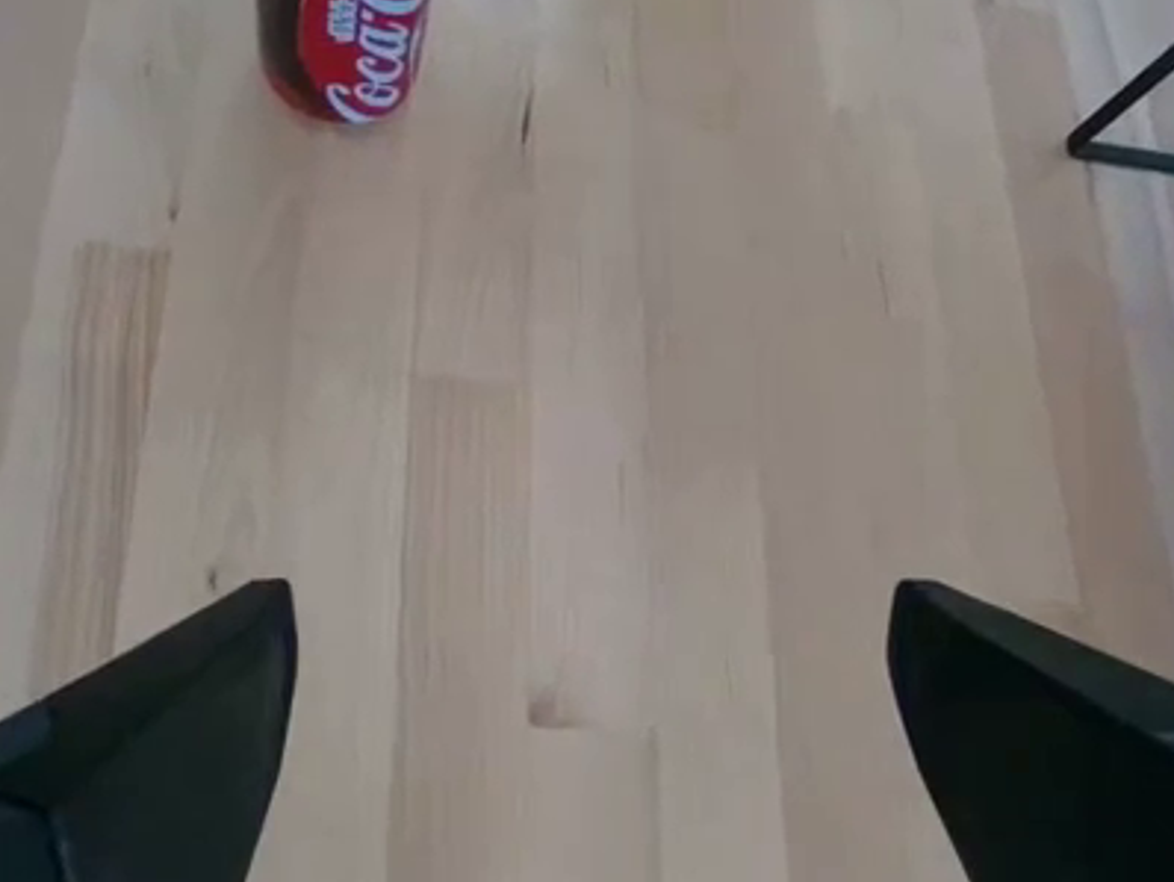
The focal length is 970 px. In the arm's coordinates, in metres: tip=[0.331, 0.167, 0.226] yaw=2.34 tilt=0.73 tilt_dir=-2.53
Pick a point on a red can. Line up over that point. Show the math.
Red can: at (355, 30)
Going straight down, the gripper lands at: (444, 774)
Error right in the picture: about -0.044 m
Error up in the picture: about 0.248 m
Picture right, in the arm's axes = (cos(yaw), sin(yaw)) = (cos(2.34), sin(2.34)) = (-0.696, 0.718)
Picture up, in the arm's axes = (-sin(yaw), cos(yaw)) = (-0.718, -0.696)
Move = error right * picture right + error up * picture up = -0.044 * (-0.696, 0.718) + 0.248 * (-0.718, -0.696) = (-0.147, -0.204) m
Target = tip + move = (0.331, 0.167) + (-0.147, -0.204) = (0.184, -0.037) m
Distance to move = sqrt((-0.147)^2 + (-0.204)^2) = 0.251 m
Lined up already (within 0.02 m)? 0.251 >= 0.02, so no
